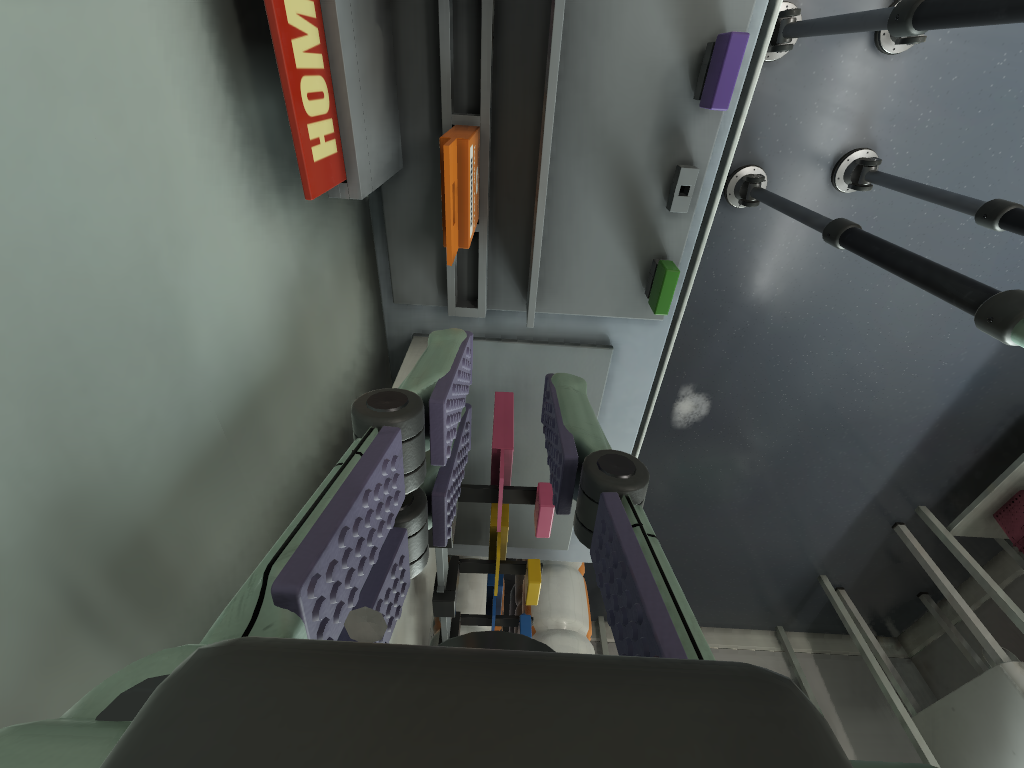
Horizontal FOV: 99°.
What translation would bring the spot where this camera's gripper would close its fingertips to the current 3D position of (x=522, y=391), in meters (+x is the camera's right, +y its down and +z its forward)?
(0.013, -0.003, 0.332)

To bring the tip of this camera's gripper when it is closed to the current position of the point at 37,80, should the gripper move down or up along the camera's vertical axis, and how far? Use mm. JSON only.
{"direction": "up", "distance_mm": 93}

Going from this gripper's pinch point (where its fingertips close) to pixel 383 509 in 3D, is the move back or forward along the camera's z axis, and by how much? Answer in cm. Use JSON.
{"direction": "back", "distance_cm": 5.5}

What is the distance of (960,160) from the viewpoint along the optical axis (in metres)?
1.039

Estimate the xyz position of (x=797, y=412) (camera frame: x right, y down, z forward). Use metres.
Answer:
(0.975, 0.097, 1.493)

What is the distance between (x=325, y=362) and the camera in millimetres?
316

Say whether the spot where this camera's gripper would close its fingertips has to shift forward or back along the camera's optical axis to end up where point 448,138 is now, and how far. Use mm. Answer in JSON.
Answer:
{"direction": "forward", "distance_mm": 127}

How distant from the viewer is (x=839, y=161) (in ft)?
3.398

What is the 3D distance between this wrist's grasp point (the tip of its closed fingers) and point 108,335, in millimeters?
133

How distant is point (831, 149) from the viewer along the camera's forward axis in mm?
1032

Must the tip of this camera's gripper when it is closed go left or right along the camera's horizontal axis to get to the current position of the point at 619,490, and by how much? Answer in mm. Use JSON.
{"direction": "right", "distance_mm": 24}

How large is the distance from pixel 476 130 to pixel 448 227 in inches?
3.63

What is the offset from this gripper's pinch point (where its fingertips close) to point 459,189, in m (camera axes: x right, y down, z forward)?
(-0.031, -0.134, 0.144)

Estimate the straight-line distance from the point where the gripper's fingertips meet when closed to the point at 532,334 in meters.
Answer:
0.307

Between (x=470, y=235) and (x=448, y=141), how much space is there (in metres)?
0.064

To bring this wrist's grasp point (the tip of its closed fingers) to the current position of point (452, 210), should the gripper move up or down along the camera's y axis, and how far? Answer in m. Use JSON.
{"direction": "up", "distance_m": 0.114}

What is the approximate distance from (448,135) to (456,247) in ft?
0.215

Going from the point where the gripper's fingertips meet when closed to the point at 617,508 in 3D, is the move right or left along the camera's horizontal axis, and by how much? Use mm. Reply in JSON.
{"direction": "right", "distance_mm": 23}

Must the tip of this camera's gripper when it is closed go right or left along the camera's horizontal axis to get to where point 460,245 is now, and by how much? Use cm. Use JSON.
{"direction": "left", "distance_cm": 3.3}

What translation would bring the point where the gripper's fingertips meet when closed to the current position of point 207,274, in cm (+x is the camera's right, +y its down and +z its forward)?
(-12.9, -5.8, 5.6)
